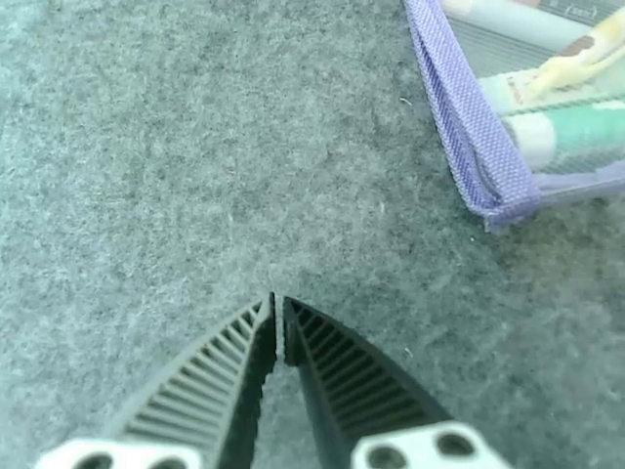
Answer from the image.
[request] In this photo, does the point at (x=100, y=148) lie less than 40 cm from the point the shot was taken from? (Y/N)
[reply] Y
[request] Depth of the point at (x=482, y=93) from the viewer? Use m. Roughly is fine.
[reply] 0.14 m
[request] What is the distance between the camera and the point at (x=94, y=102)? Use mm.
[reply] 170 mm
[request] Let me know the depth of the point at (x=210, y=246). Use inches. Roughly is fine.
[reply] 6 in
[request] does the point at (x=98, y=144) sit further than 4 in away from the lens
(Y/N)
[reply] Y
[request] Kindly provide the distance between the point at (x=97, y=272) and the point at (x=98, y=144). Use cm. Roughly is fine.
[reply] 5 cm
